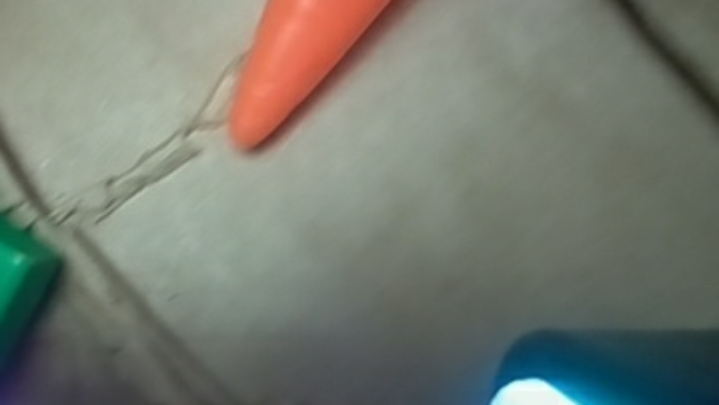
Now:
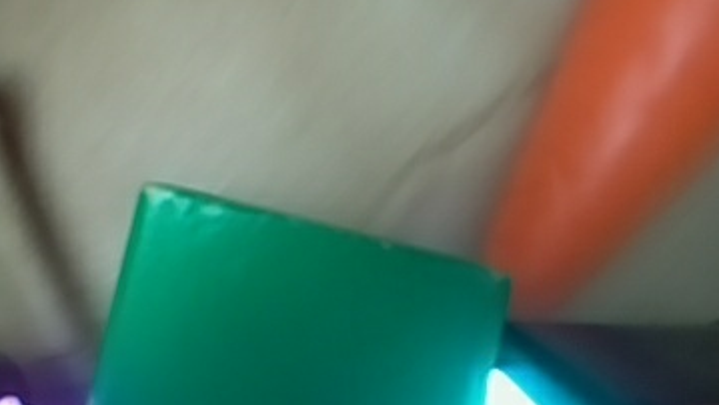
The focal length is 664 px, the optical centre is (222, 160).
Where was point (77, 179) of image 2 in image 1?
[18, 103]
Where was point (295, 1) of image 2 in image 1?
out of view
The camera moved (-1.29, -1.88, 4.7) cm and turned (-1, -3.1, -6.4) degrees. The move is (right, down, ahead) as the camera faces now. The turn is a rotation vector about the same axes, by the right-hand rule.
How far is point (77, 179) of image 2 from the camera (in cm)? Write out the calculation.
Match in image 1: (18, 103)
Lens distortion: small
Corrected for the turn = (18, 103) rotated by (1, 3.1, 6.4) degrees = (64, 72)
Shift in y = 72 - 179 = -107 px
Pixels from centre = 72 - 160 = -88 px
Depth = (focal length * move down - pixels from centre * move ahead) / shift = (664 * (-1.88) - (-88) * 4.7) / (-107) = (-1248.32 - (-413.6)) / (-107) = -834.72 / (-107) = 7.8 cm
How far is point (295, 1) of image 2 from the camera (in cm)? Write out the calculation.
Match in image 1: out of view, so can't triangulate
Depth: about 7.9 cm
